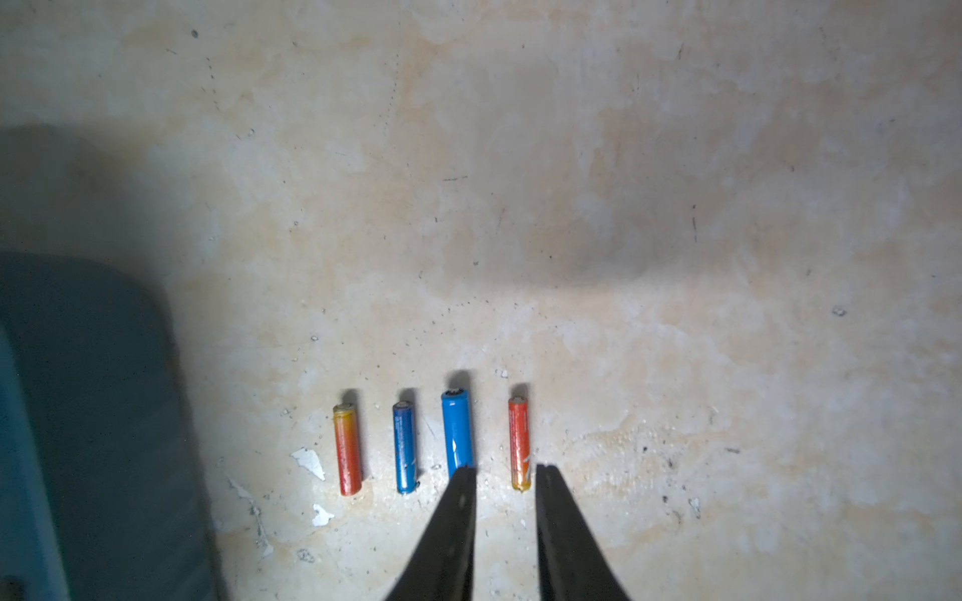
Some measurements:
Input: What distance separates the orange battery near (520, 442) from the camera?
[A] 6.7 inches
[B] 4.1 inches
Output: [A] 6.7 inches
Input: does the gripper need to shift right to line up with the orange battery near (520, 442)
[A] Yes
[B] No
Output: [A] Yes
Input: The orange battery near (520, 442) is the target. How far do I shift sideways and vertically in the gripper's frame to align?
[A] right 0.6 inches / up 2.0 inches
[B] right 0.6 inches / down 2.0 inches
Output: [B] right 0.6 inches / down 2.0 inches
